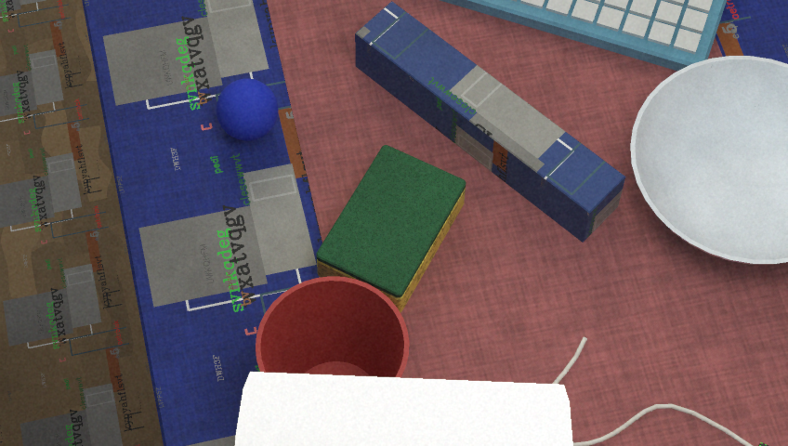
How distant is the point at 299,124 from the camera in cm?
116.9

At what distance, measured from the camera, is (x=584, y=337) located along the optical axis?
108.9 centimetres

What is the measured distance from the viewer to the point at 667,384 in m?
1.077

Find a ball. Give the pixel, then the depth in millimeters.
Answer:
(247, 109), 1130 millimeters

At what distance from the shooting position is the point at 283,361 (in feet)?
3.409

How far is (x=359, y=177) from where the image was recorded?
1149 millimetres

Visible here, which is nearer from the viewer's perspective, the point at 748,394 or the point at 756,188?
the point at 748,394

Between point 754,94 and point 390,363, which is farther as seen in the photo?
point 754,94

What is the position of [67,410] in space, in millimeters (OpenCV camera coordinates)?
(-389, 223, 1986)

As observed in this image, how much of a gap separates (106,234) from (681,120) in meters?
1.104

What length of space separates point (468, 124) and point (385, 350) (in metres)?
0.182

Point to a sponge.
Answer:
(392, 225)

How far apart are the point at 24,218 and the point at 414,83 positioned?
1.084 m

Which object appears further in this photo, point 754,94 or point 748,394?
point 754,94

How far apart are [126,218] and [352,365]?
19.0 cm

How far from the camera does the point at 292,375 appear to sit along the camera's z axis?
53.0 cm

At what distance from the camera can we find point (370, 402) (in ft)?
1.669

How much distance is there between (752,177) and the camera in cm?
114.7

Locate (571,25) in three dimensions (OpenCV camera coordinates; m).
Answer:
(0.127, -0.141, 1.195)
